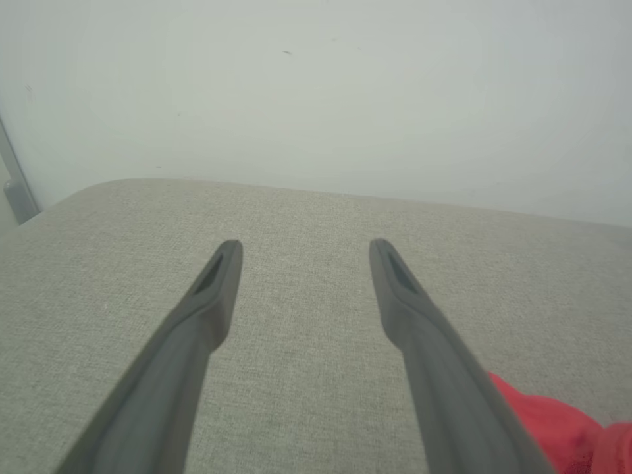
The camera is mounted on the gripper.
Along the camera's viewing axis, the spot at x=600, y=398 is 21 cm out.
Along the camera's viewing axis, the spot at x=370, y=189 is 66 cm out.
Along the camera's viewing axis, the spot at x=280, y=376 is 22 cm out.
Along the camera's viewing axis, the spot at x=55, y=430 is 18 cm out.
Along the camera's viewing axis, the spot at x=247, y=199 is 44 cm out.
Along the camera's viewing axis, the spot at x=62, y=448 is 17 cm out.
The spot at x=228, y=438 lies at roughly 18 cm from the camera.
